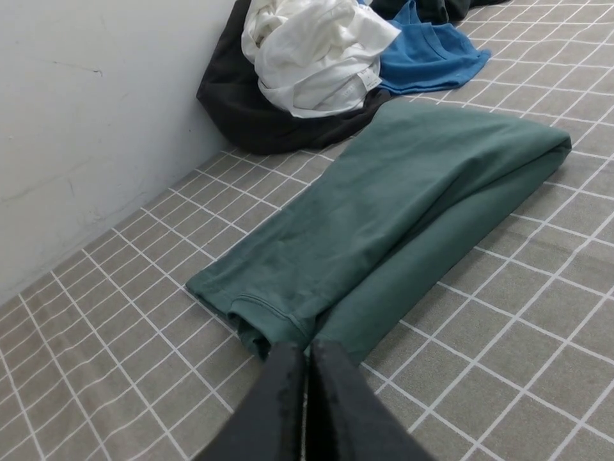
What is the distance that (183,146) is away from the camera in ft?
2.701

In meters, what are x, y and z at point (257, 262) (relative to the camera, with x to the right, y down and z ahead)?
(-0.049, 0.032, 0.567)

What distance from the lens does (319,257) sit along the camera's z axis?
1.689 ft

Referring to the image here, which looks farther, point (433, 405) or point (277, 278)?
point (277, 278)

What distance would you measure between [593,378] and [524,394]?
0.042 meters

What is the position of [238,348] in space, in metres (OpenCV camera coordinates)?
(-0.060, 0.105, 0.509)

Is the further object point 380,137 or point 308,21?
point 308,21

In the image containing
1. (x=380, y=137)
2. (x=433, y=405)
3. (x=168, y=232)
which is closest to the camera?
(x=433, y=405)

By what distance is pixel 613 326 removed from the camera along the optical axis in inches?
15.43

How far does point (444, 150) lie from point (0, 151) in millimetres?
508

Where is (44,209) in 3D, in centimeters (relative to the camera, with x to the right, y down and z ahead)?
(-33.5, -2.7, 73.3)

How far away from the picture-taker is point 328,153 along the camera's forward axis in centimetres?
72.3

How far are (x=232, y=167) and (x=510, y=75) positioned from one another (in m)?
0.371

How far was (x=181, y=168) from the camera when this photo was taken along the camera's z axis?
832mm

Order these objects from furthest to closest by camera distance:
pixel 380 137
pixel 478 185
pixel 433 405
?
pixel 380 137, pixel 478 185, pixel 433 405

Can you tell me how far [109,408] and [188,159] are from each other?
0.416 metres

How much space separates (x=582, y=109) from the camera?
59.7 centimetres

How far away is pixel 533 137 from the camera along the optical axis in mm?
514

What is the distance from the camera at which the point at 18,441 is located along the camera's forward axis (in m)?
0.521

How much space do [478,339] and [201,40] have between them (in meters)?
0.566

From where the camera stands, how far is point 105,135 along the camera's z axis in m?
0.751

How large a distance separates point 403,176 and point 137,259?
34.4 centimetres

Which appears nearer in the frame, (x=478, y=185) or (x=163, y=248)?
(x=478, y=185)
